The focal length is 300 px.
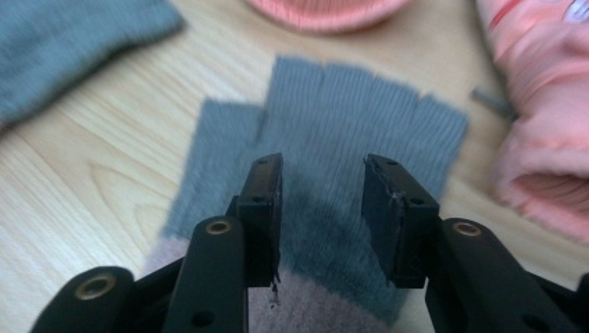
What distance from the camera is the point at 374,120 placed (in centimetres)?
12.6

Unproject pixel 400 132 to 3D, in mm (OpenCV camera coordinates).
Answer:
(46, -15, 130)

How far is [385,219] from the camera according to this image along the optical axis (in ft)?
0.265

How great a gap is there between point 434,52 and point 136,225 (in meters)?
0.169

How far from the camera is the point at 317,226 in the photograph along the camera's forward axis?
0.396 feet

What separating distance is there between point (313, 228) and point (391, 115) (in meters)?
0.060

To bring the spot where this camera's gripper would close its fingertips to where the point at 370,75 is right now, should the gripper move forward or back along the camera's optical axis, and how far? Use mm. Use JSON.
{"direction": "forward", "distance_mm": 34}

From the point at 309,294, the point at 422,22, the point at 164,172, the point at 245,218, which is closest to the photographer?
the point at 245,218

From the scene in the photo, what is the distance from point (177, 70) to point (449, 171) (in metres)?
0.142

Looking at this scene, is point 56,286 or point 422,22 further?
point 422,22

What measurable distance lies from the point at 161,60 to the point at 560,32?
0.179 metres

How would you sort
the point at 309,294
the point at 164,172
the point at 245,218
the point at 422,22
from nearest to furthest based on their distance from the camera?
the point at 245,218, the point at 309,294, the point at 164,172, the point at 422,22

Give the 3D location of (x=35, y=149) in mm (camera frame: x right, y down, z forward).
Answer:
(-120, -8, 139)

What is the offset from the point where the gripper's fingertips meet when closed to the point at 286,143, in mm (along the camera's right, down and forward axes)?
(-12, -16, 13)

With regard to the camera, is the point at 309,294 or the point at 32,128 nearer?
the point at 309,294

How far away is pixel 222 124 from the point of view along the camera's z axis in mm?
142

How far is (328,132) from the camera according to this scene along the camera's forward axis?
12.4 centimetres

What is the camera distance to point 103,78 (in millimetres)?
156

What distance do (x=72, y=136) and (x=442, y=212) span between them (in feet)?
0.556

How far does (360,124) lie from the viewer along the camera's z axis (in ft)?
0.407

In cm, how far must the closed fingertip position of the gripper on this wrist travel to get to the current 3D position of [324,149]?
1.5

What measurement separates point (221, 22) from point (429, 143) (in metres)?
0.131

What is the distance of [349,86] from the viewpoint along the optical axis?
140 mm

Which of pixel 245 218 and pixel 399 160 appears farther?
pixel 399 160

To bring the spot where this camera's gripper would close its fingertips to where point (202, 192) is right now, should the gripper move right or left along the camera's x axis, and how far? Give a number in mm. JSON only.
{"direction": "left", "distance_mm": 48}

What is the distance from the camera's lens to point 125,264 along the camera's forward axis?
0.116 m

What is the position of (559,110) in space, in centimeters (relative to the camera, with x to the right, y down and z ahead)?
(8.5, -1.8, 9.6)
